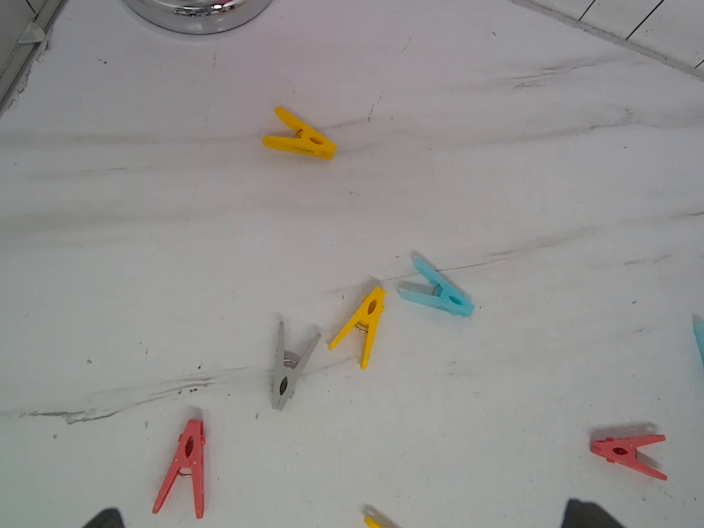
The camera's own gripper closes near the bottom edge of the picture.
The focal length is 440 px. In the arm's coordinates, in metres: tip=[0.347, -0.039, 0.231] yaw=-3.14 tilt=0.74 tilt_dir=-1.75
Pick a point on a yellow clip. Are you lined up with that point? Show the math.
Yellow clip: pixel (308, 142)
Spot straight below the gripper: (281, 435)
Gap right in the picture: about 0.014 m
Gap up in the picture: about 0.204 m
Picture right, in the arm's axes = (cos(yaw), sin(yaw)) = (cos(-3.14), sin(-3.14)) = (-1.000, -0.002)
Picture up, in the arm's axes = (-sin(yaw), cos(yaw)) = (0.002, -1.000)
Move = gap right * picture right + gap up * picture up = 0.014 * (-1.000, -0.002) + 0.204 * (0.002, -1.000) = (-0.014, -0.204) m
Goal = tip + move = (0.347, -0.039) + (-0.014, -0.204) = (0.333, -0.243) m
Distance to move = sqrt((-0.014)^2 + (-0.204)^2) = 0.204 m
Lined up (within 0.02 m)? 0.204 >= 0.02, so no
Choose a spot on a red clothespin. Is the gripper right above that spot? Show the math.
Red clothespin: pixel (189, 458)
Spot straight below the gripper: (281, 435)
Gap right in the picture: about -0.059 m
Gap up in the picture: about -0.012 m
Picture right, in the arm's axes = (cos(yaw), sin(yaw)) = (cos(-3.14), sin(-3.14)) = (-1.000, -0.002)
Picture up, in the arm's axes = (-sin(yaw), cos(yaw)) = (0.002, -1.000)
Move = gap right * picture right + gap up * picture up = -0.059 * (-1.000, -0.002) + (-0.012) * (0.002, -1.000) = (0.059, 0.012) m
Goal = tip + move = (0.347, -0.039) + (0.059, 0.012) = (0.406, -0.027) m
Distance to move = sqrt(0.059^2 + 0.012^2) = 0.060 m
Lined up (within 0.02 m)? 0.060 >= 0.02, so no
